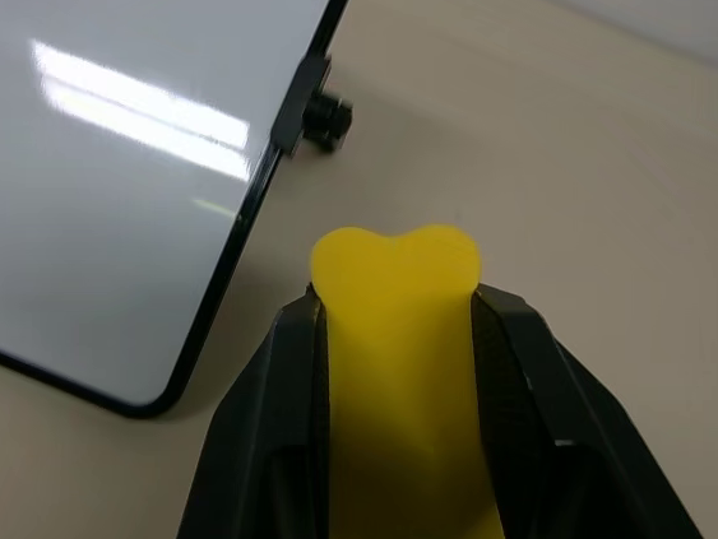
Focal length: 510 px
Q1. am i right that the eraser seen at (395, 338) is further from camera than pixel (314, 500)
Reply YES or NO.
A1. YES

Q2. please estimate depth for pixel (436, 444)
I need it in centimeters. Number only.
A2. 8.7

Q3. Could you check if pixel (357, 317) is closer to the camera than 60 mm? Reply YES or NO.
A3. NO

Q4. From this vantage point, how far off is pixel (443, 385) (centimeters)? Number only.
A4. 8.9

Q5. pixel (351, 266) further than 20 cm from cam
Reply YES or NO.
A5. NO

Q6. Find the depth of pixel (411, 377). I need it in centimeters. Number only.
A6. 8.9

